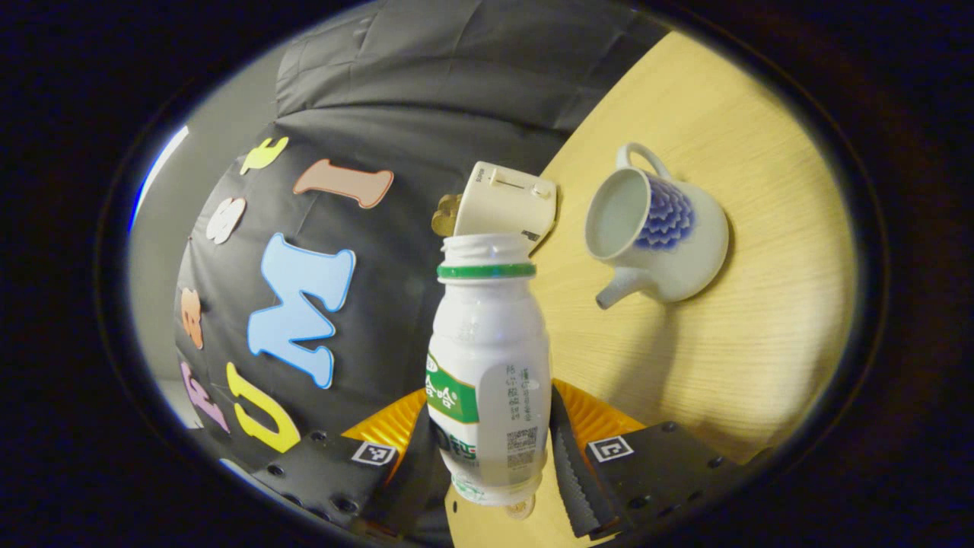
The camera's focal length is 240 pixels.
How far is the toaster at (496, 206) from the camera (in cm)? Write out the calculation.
Actual size ~ 15.2 cm
Edges: (462, 196), (554, 223)
Size in the image = sqrt((554 - 462)**2 + (223 - 196)**2) = 96 px
Distance from the camera = focal length * actual size / size in the image = 240 * 15.2 / 96 = 38.0 cm
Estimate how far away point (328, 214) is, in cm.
51.5
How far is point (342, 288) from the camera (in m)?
0.48
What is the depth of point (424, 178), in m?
0.58
